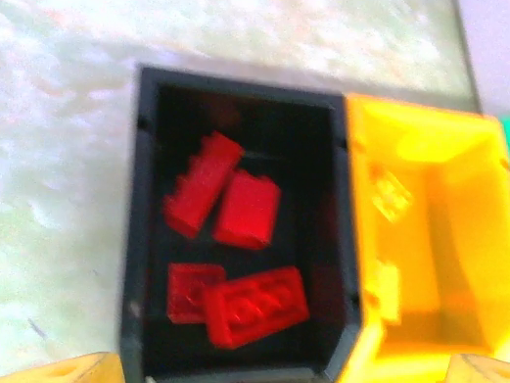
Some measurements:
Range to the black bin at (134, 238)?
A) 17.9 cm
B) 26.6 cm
A
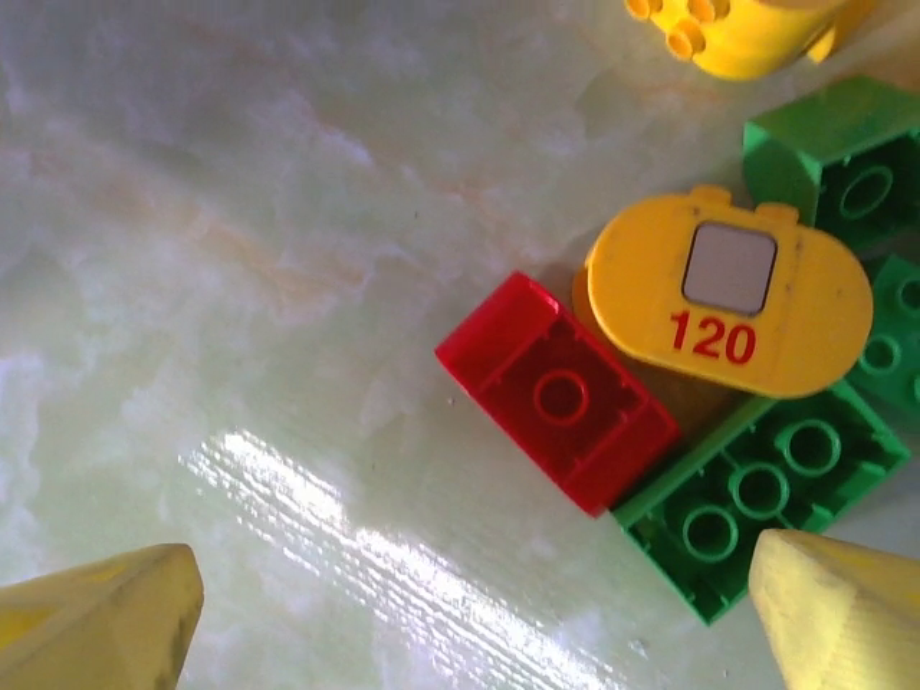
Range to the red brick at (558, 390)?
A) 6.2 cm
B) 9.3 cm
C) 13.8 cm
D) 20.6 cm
C
